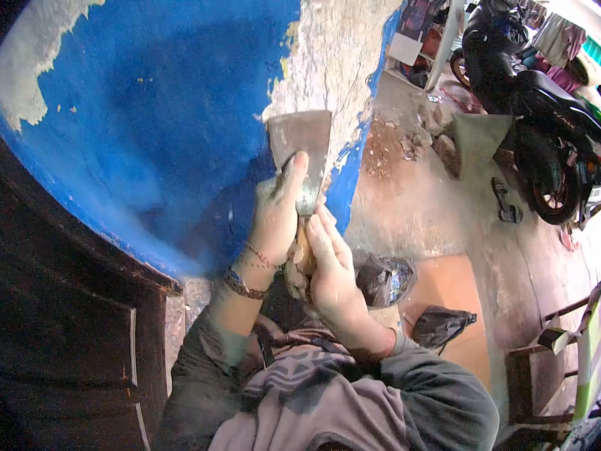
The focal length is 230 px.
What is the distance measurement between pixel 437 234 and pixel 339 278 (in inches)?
33.18

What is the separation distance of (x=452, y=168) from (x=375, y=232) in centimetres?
60.8

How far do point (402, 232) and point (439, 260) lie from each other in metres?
0.208

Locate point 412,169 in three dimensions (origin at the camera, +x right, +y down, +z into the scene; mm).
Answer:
(558, -276, 1034)

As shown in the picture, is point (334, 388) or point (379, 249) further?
point (379, 249)

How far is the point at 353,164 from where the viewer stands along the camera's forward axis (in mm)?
325

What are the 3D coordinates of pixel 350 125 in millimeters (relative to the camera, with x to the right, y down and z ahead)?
(59, -119, 255)

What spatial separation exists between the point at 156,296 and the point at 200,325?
60.0 cm

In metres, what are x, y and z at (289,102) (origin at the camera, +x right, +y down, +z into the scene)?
(-0.013, -0.131, 0.224)

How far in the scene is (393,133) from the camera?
3.780ft

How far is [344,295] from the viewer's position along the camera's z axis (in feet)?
0.754

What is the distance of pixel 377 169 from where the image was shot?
1.010m

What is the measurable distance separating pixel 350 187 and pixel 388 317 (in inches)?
23.09

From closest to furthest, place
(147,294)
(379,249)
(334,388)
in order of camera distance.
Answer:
(334,388)
(147,294)
(379,249)

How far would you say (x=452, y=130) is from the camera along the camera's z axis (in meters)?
1.056

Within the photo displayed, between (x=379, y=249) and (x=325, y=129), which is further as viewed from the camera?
(x=379, y=249)

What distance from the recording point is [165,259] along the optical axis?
0.616m

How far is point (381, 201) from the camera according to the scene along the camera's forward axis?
93.4 centimetres

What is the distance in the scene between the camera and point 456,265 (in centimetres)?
81.3

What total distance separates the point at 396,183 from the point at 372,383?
91.6 centimetres

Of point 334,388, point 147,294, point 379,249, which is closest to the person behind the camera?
point 334,388

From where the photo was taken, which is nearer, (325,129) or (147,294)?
(325,129)

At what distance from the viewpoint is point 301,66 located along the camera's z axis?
0.185 metres
